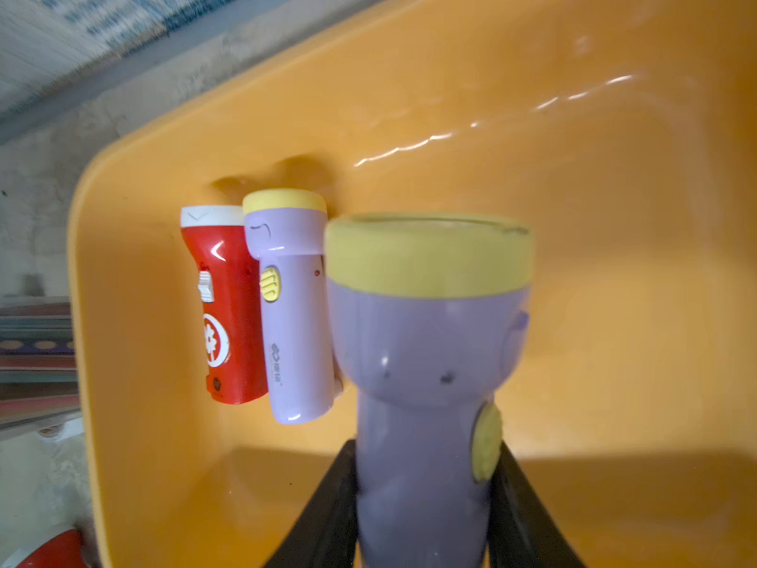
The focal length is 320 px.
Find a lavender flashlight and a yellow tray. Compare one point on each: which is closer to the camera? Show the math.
Lavender flashlight: pixel (285, 217), depth: about 17.1 cm
Yellow tray: pixel (673, 131), depth: about 15.0 cm
Compare the depths: 15.0 < 17.1
Closer: yellow tray
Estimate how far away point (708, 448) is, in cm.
14.7
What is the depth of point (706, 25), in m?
0.125
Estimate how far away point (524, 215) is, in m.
0.172
